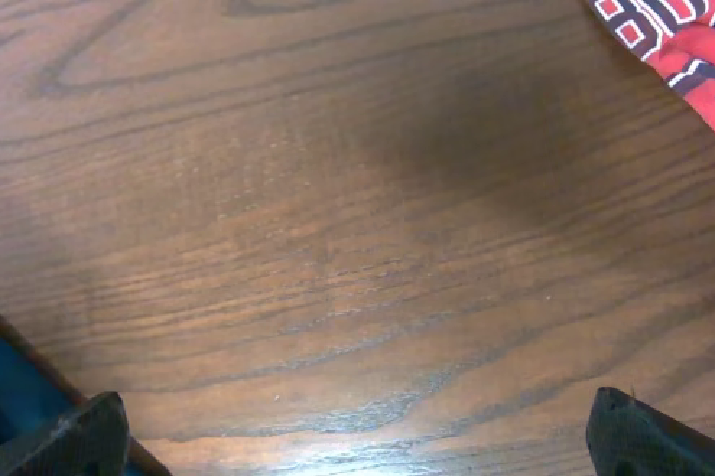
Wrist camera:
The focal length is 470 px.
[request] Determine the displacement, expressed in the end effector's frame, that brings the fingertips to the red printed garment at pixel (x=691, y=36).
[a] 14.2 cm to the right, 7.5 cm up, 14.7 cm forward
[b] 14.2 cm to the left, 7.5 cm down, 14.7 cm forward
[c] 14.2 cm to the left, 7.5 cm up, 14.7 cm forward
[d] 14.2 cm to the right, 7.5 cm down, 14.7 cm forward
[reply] [a]
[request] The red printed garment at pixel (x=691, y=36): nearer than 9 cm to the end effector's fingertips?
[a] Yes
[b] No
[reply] [b]
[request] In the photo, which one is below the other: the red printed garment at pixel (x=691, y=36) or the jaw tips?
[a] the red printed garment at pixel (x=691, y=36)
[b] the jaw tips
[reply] [b]
